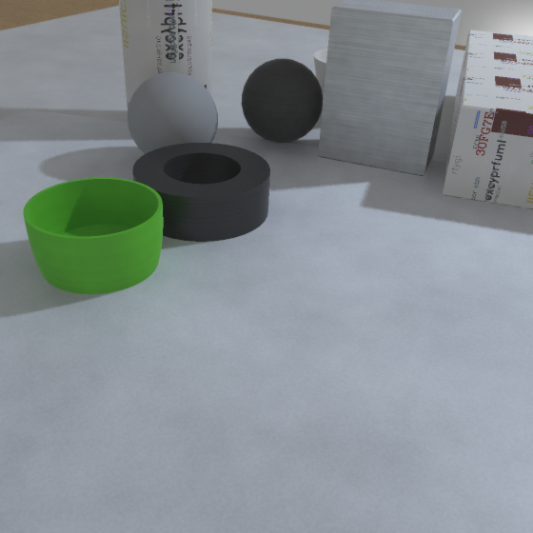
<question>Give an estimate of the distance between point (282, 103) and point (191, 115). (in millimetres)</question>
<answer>52 mm</answer>
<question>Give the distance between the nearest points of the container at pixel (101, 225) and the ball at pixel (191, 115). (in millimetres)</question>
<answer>52 mm</answer>
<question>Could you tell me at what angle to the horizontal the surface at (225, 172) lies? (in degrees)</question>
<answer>90°</answer>
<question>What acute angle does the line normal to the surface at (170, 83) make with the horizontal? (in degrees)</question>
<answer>68°</answer>
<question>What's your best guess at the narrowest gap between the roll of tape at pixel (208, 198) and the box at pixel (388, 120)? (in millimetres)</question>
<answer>54 mm</answer>
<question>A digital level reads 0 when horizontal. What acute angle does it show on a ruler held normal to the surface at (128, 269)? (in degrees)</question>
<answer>8°</answer>
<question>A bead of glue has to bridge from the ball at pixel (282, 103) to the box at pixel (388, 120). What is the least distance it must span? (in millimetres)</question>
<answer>5 mm</answer>
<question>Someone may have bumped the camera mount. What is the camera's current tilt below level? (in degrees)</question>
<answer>32°</answer>
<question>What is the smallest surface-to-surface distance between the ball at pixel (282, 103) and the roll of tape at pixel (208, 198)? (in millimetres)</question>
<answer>42 mm</answer>
